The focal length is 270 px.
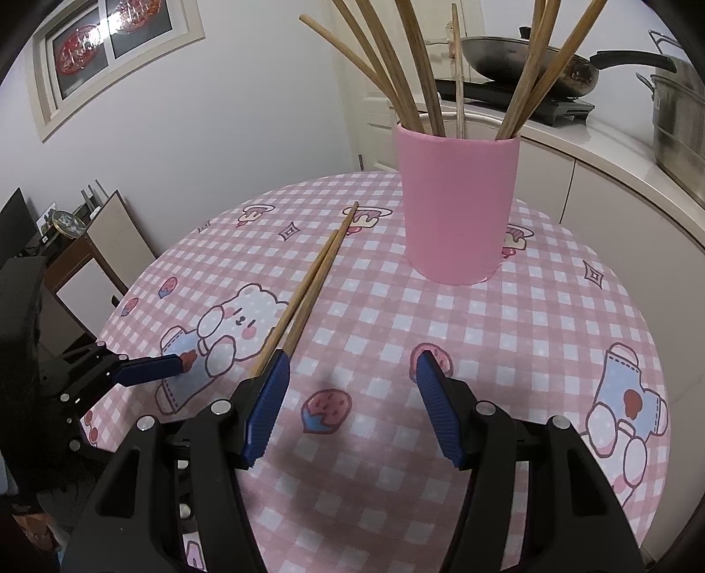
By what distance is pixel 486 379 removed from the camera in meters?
0.138

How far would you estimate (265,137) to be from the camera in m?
1.303

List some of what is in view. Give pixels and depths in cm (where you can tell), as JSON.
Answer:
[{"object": "pink cup", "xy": [458, 207], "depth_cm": 14.6}, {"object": "white counter", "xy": [617, 163]}, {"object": "clock", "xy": [66, 223]}, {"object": "pink checked tablecloth", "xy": [507, 335], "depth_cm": 15.4}, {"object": "frying pan", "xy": [501, 60]}, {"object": "steel pot", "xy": [679, 128]}]

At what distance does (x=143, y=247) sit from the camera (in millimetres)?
1110

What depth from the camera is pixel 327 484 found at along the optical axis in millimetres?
114

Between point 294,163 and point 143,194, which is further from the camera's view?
point 294,163

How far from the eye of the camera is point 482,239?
16.0 centimetres

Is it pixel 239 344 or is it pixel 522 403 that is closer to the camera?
pixel 522 403

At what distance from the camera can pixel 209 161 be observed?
1211mm

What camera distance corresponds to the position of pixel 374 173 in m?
0.347

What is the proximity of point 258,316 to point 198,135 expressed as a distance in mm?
1405

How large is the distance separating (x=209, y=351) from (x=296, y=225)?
16.1 cm

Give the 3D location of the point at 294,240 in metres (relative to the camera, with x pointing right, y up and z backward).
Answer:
(-0.057, 0.047, -0.266)

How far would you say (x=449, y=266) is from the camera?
18.2cm

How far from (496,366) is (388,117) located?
136.4 cm

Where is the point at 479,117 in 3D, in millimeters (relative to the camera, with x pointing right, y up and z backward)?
(94, 125, -155)

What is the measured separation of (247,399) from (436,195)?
14.1 cm

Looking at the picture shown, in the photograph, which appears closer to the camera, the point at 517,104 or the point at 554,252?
the point at 517,104
